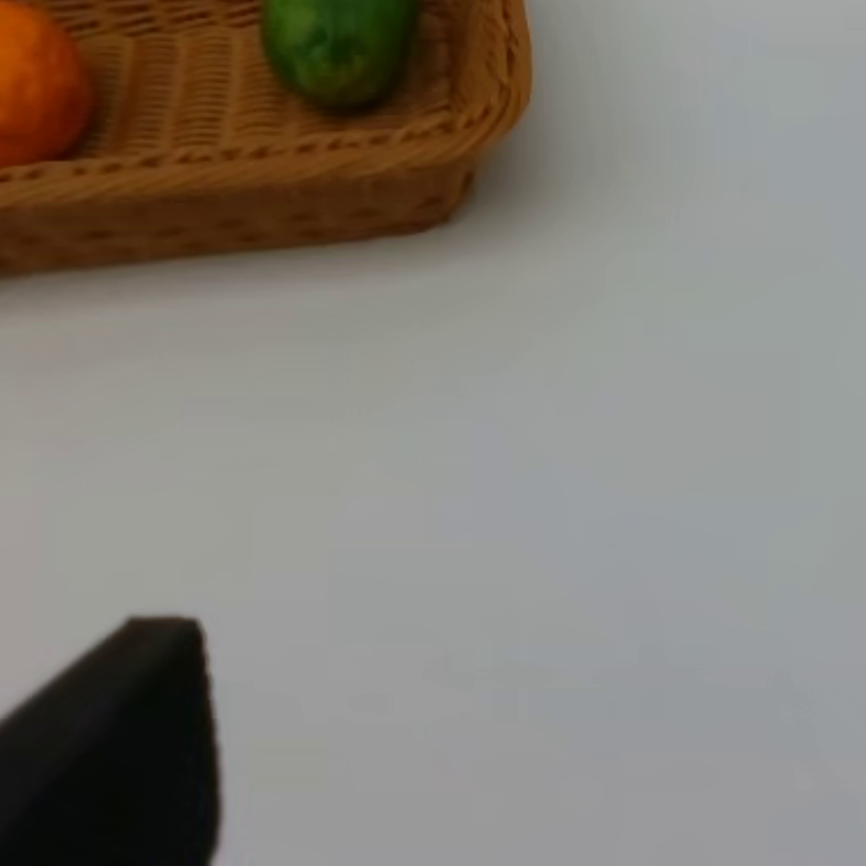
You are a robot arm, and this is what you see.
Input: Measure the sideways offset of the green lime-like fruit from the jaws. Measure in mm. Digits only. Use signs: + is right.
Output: -101
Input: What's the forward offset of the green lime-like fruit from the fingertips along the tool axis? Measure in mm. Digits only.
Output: 395
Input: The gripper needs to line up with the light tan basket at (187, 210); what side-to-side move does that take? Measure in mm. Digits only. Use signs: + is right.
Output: -150
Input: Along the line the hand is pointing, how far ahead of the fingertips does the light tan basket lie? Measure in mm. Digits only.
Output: 353
